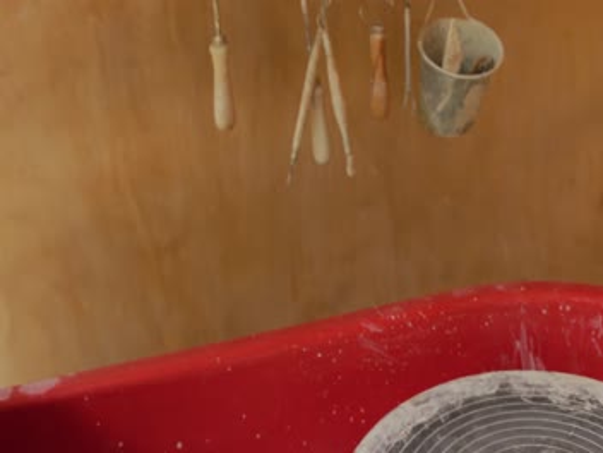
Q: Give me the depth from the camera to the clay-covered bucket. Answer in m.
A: 1.36 m
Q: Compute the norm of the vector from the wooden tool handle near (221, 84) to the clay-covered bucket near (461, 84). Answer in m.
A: 0.23 m
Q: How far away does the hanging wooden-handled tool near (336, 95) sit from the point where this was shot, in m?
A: 1.35 m
